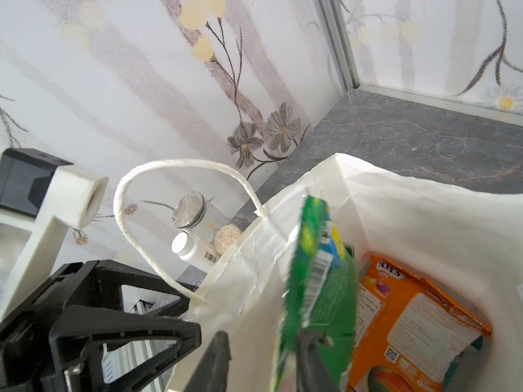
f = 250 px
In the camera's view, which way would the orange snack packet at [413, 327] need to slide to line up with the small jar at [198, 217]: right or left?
Left.
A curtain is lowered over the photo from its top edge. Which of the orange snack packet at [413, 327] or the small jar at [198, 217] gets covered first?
The small jar.
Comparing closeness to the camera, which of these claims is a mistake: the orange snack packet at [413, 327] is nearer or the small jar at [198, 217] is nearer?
The small jar is nearer.
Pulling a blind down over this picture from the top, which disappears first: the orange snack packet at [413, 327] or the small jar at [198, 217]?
The small jar.
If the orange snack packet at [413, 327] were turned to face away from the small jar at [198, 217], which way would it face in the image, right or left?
Right.
